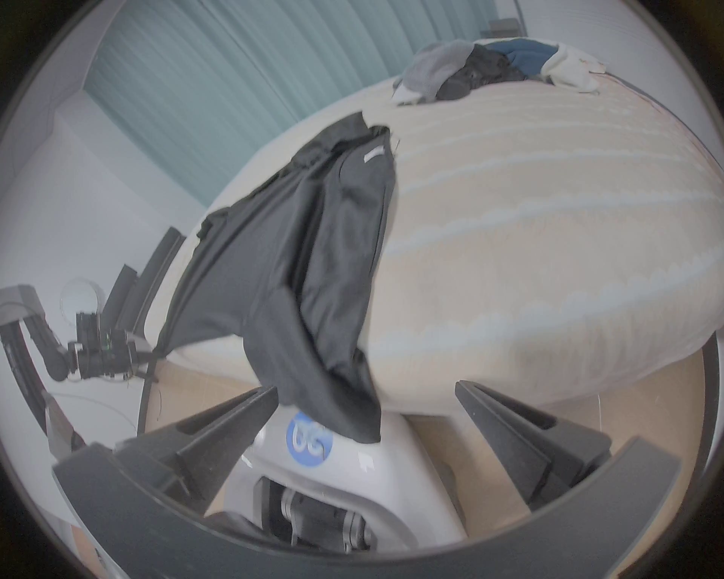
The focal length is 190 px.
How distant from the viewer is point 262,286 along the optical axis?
191 mm

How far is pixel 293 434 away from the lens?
27.6cm

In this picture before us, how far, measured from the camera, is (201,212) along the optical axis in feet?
6.323

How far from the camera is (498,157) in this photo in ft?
0.484

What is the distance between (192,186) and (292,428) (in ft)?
8.962

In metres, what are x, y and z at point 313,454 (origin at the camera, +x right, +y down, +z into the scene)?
(-0.075, 0.257, 0.244)

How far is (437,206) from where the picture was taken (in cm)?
15.2

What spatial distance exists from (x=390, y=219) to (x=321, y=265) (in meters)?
0.074

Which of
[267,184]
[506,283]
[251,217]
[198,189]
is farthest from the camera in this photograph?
[198,189]

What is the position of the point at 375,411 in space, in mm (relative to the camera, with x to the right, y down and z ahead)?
(10, 87, 125)

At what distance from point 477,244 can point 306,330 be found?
0.444 feet

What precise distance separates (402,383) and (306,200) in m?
0.234

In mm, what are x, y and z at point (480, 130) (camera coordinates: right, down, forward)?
(152, -202, 181)

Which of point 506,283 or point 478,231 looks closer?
point 506,283

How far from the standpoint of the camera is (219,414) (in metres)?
0.053

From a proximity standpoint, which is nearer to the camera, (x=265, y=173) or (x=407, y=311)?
(x=407, y=311)

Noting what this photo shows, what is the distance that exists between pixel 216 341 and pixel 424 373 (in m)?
0.250

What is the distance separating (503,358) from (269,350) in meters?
0.168

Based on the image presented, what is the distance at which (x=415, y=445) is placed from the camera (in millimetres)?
233

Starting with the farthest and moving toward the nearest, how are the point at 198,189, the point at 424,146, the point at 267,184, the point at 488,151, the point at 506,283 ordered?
the point at 198,189
the point at 267,184
the point at 424,146
the point at 488,151
the point at 506,283

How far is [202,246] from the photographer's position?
1.311ft

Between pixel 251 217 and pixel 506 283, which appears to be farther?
pixel 251 217

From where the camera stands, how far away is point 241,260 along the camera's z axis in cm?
26.1
